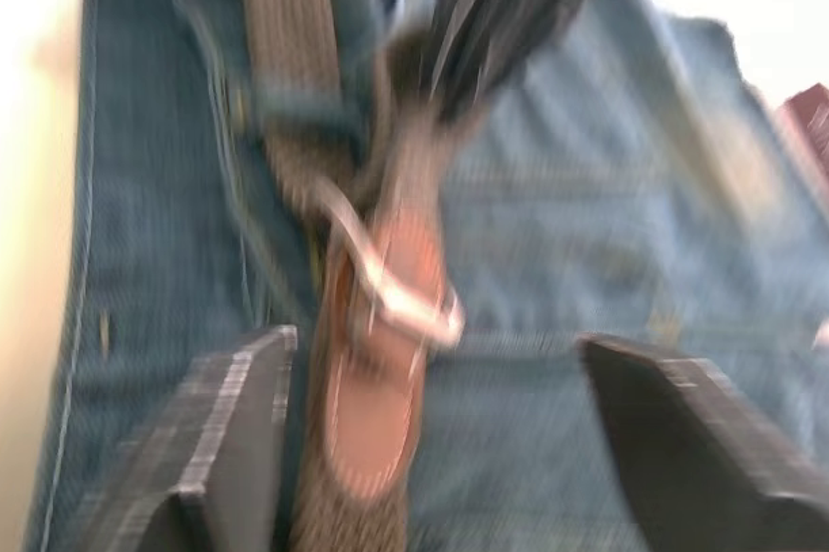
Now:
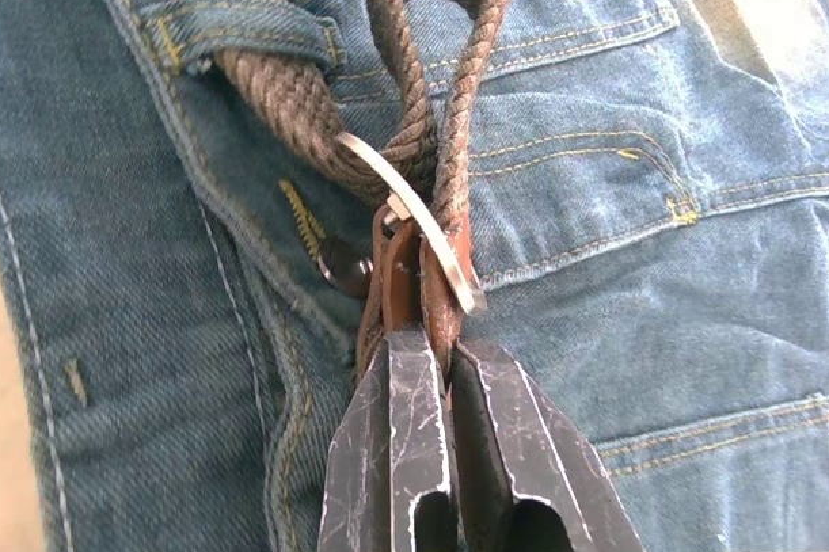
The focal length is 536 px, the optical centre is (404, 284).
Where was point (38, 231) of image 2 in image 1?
moved
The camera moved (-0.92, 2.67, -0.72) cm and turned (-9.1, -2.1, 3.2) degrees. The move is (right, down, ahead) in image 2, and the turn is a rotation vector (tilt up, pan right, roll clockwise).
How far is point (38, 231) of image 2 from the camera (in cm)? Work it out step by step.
In image 1: it moved, so can't triangulate
Estimated depth ≈ 10.0 cm
